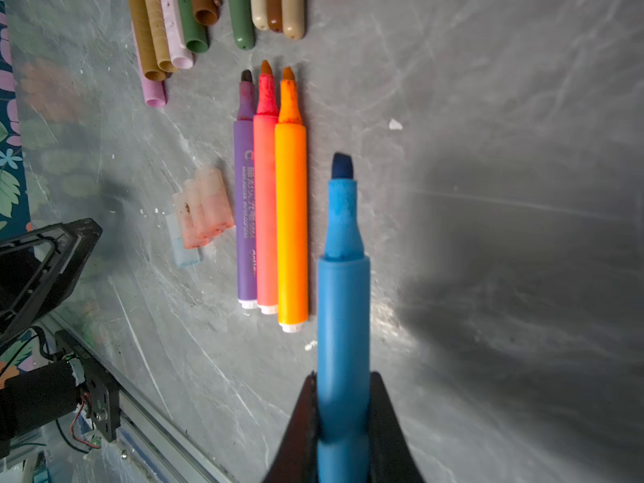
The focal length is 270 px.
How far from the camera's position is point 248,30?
14.5 cm

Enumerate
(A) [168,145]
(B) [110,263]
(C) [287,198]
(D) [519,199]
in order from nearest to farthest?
(D) [519,199] → (C) [287,198] → (A) [168,145] → (B) [110,263]

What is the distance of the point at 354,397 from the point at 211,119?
0.580 ft

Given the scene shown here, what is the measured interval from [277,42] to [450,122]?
10.1 cm

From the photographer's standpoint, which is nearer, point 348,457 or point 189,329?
point 348,457

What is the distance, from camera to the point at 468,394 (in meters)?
0.11

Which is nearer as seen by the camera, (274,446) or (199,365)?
(274,446)

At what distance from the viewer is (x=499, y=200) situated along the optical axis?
92 mm

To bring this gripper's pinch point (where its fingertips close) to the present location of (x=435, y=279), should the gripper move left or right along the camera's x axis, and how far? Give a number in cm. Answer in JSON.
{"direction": "right", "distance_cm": 4.1}

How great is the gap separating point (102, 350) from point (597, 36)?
0.49 m

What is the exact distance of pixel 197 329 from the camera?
0.22 metres

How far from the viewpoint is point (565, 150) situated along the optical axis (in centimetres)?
8.0

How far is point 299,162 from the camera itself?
0.433ft

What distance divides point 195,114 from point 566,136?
204 millimetres

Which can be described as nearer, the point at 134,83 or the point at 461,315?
the point at 461,315

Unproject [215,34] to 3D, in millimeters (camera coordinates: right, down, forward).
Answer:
(-65, -121, 168)

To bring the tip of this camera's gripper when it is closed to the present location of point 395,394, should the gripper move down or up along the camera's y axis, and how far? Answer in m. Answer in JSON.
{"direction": "down", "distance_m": 0.019}

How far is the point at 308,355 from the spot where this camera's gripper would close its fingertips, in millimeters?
62

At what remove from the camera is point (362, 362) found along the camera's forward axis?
70 millimetres

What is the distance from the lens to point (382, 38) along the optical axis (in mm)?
109

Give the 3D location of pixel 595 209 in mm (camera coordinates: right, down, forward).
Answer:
(84, -9, 77)

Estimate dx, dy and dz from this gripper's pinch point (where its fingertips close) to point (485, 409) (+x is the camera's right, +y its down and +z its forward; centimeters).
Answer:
(5.8, 1.4, 0.7)

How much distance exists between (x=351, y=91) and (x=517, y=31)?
0.06 metres

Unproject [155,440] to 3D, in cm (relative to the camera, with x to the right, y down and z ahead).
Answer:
(-16.4, 18.5, 28.6)

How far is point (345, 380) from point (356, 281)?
0.078 ft

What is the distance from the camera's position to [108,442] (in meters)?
0.36

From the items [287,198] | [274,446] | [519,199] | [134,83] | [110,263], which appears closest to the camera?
[519,199]
